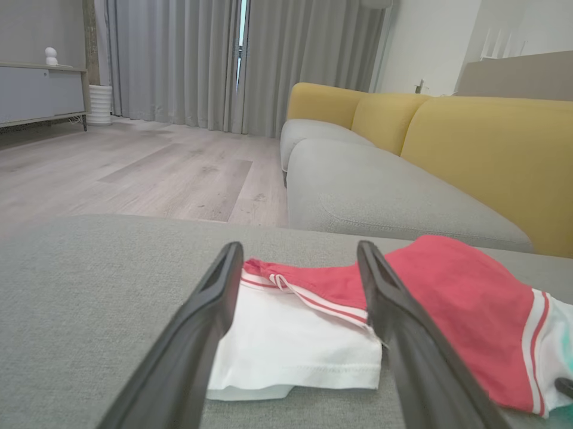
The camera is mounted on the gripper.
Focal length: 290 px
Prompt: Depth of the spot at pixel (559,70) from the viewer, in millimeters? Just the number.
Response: 1055

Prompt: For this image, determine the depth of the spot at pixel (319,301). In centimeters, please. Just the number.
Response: 25.7

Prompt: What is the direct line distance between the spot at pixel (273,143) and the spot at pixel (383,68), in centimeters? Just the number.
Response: 138.1

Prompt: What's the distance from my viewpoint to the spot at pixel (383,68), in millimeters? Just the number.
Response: 3029

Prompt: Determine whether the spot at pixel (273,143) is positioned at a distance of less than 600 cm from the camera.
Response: Yes

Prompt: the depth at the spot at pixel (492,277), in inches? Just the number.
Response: 10.3

